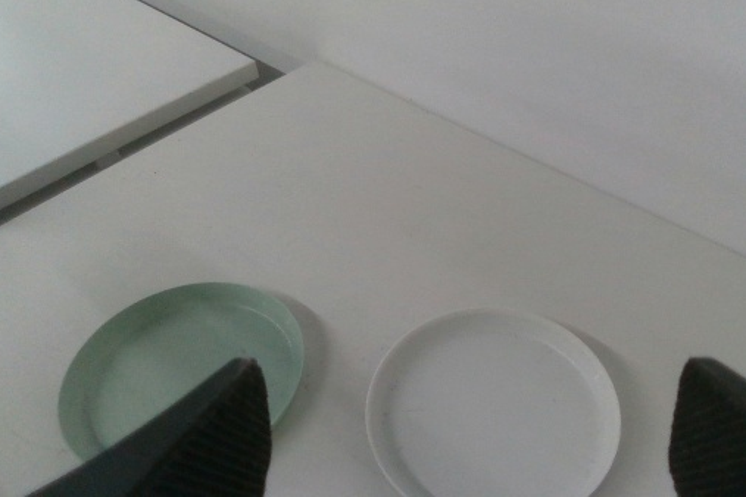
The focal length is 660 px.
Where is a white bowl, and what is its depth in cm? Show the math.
Location: (492, 408)
Opposite edges: (367, 403), (618, 403)
Size in pixels = 618 - 367 = 251 px
Actual size: about 19.3 cm
Distance = focal length * actual size / size in pixels = 660 * 19.3 / 251 = 50.7 cm
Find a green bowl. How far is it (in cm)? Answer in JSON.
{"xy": [180, 365], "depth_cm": 55.6}
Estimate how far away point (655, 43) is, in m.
0.56
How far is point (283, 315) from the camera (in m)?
0.58
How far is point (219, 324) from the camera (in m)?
0.58
